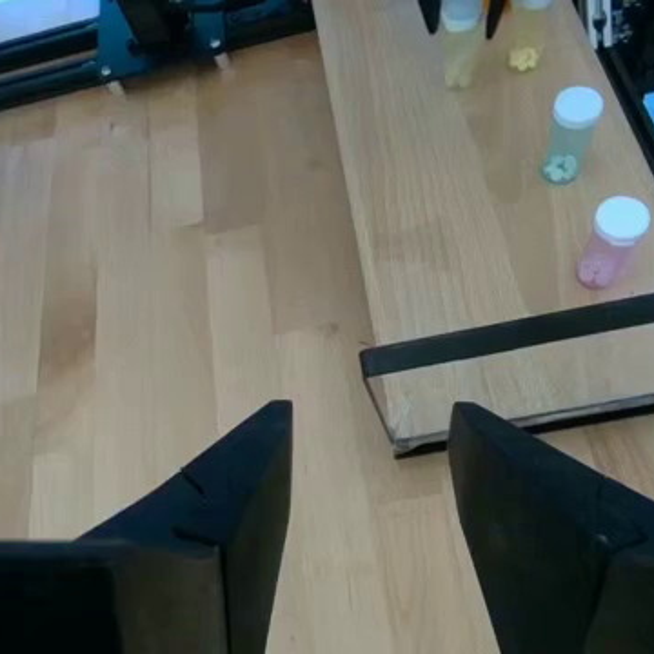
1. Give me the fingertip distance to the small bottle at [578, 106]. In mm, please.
Approx. 304mm
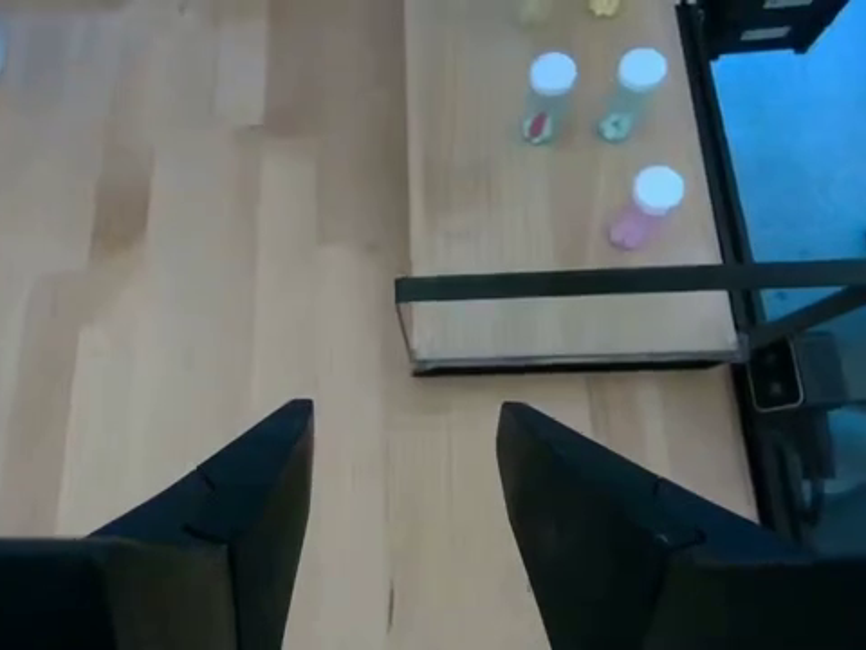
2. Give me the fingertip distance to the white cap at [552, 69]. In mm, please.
Approx. 316mm
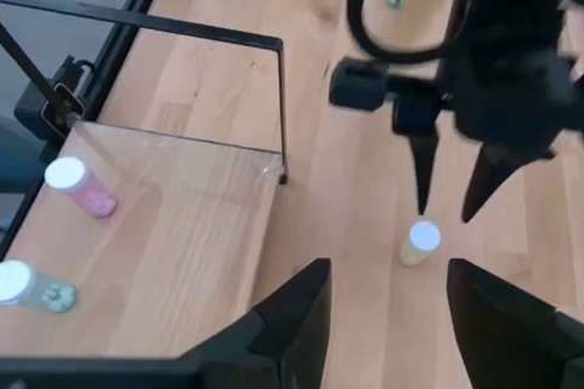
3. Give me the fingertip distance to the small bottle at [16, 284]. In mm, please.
Approx. 262mm
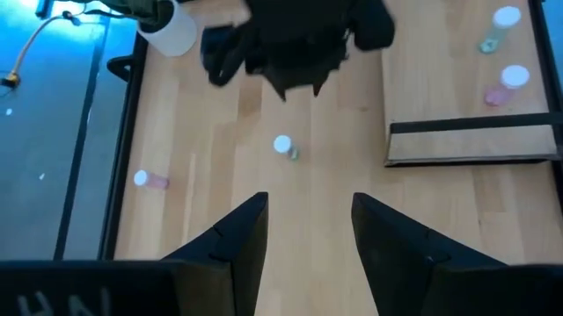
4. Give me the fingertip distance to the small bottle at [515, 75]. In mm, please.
Approx. 352mm
